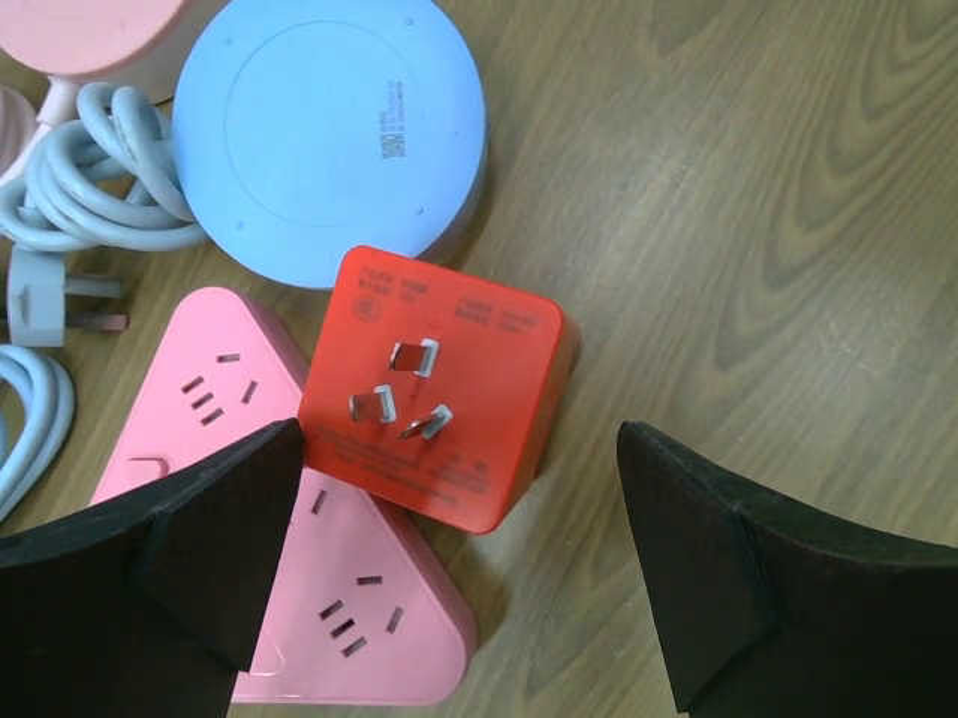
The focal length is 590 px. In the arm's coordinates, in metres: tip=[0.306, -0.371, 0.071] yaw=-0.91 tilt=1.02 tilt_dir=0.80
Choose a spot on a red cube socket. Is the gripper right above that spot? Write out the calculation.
Red cube socket: pixel (440, 370)
Spot straight below the gripper: (460, 431)
Error right in the image: about -0.003 m
Error up in the image: about 0.015 m
Image right, in the arm's axes = (cos(yaw), sin(yaw)) = (cos(-0.91), sin(-0.91)) = (0.614, -0.790)
Image up, in the arm's axes = (-sin(yaw), cos(yaw)) = (0.790, 0.614)
Move = error right * image right + error up * image up = -0.003 * (0.614, -0.790) + 0.015 * (0.790, 0.614) = (0.010, 0.012) m
New position = tip + move = (0.306, -0.371) + (0.010, 0.012) = (0.316, -0.359) m
Distance to move = sqrt(0.010^2 + 0.012^2) = 0.016 m
Lined up (within 0.02 m)? 0.016 < 0.02, so yes
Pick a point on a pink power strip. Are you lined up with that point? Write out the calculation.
Pink power strip: pixel (367, 627)
Spot straight below the gripper: (460, 431)
Error right in the image: about -0.034 m
Error up in the image: about -0.057 m
Image right, in the arm's axes = (cos(yaw), sin(yaw)) = (cos(-0.91), sin(-0.91)) = (0.614, -0.790)
Image up, in the arm's axes = (-sin(yaw), cos(yaw)) = (0.790, 0.614)
Move = error right * image right + error up * image up = -0.034 * (0.614, -0.790) + (-0.057) * (0.790, 0.614) = (-0.066, -0.008) m
New position = tip + move = (0.306, -0.371) + (-0.066, -0.008) = (0.240, -0.379) m
Distance to move = sqrt((-0.066)^2 + (-0.008)^2) = 0.066 m
Lined up (within 0.02 m)? 0.066 >= 0.02, so no
